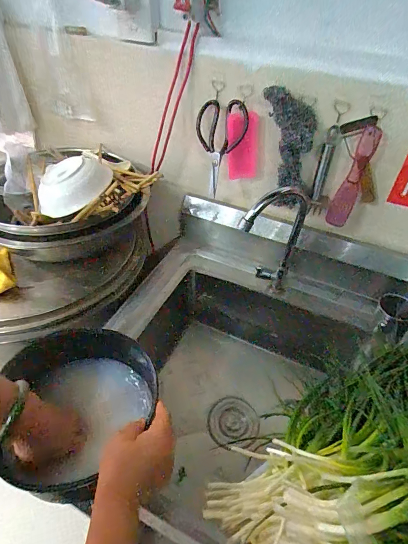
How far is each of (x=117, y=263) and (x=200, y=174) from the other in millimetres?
340

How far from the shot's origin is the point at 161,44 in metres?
0.721

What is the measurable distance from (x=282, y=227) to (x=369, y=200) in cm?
19.8

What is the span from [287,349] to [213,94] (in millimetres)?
608

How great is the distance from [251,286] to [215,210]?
21.0 centimetres

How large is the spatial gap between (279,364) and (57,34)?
35.50 inches

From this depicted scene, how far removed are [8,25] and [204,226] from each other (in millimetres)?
583

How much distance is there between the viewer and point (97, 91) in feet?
2.699

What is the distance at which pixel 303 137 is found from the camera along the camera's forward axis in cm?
63.3

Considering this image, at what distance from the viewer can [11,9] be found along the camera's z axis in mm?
653

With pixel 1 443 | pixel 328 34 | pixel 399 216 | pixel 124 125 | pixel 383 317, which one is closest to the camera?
pixel 1 443

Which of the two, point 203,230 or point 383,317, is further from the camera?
point 203,230

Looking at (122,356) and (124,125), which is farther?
(124,125)

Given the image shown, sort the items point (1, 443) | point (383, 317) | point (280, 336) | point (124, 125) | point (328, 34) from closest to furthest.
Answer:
point (1, 443), point (328, 34), point (383, 317), point (280, 336), point (124, 125)

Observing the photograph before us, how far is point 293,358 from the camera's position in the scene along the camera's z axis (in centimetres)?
82.9

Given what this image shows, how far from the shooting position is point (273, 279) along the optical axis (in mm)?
797

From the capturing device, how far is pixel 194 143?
0.797m

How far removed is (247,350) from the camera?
33.85 inches

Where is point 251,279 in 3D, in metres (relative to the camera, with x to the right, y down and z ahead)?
(0.116, 0.017, 0.815)

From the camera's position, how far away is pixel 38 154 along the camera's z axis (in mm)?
889

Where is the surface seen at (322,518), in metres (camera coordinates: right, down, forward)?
(0.098, 0.204, 0.278)

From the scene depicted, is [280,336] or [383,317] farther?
[280,336]

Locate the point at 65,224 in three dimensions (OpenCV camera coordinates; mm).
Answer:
(-268, -91, 646)
